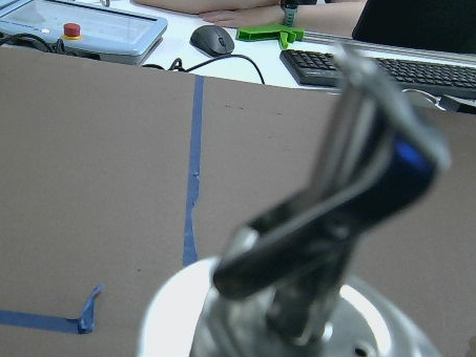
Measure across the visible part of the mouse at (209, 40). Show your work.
Physical size ≈ 8.4 cm
Edges: (190, 40), (232, 40)
Size in pixels = 232 - 190 = 42 px
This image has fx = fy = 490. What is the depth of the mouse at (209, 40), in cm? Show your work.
Depth = focal length × physical size / size in pixels = 490 × 8.4 / 42 = 98.0 cm
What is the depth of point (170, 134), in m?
0.470
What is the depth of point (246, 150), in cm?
46.5
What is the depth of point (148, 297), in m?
0.303
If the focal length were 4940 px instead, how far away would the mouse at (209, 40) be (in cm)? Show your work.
Depth = focal length × physical size / size in pixels = 4940 × 8.4 / 42 = 988.0 cm
